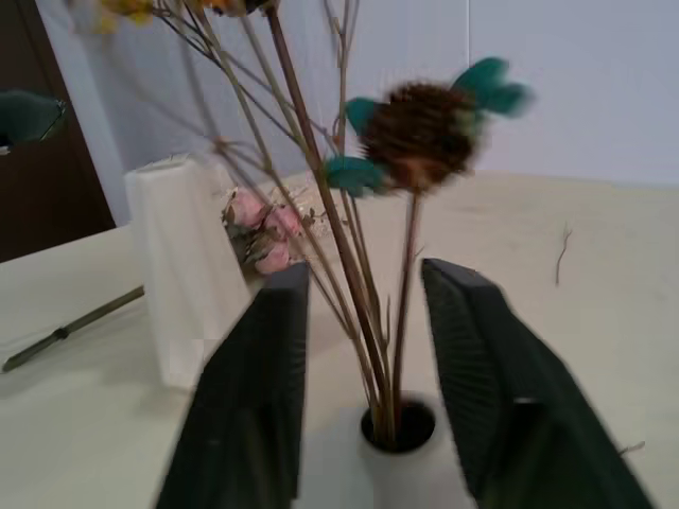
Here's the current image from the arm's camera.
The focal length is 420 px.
Input: Camera distance of the spot at 272,293?
Options: 8.4 cm | 17.4 cm | 4.0 cm
Output: 8.4 cm
Input: What's the length of the vector from the spot at 215,269 to the spot at 40,98?
Options: 13.0 cm | 21.1 cm
Output: 13.0 cm
Input: Which sits further from the lens, the spot at 138,408 or the spot at 35,112?
Options: the spot at 138,408 | the spot at 35,112
Output: the spot at 138,408
